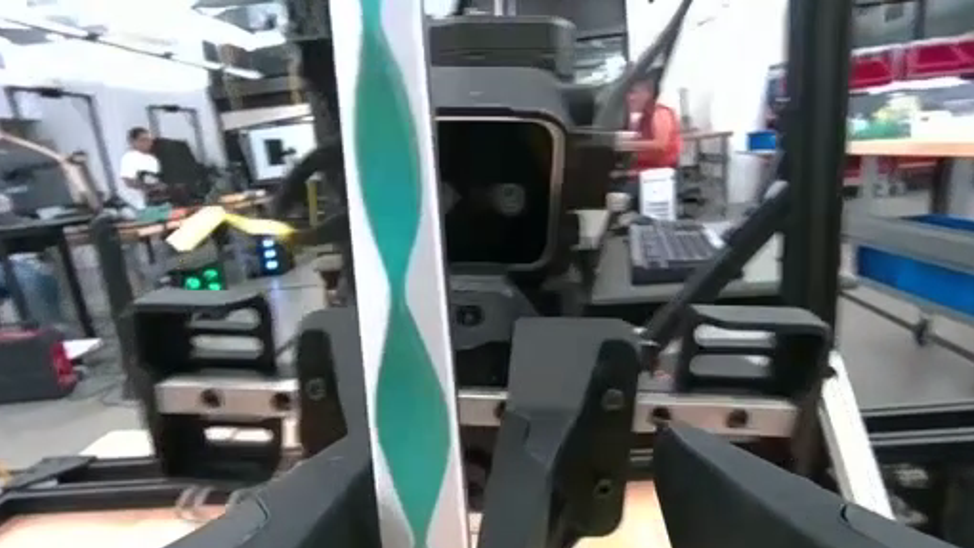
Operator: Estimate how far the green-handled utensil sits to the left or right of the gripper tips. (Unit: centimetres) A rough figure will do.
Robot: left 2 centimeters
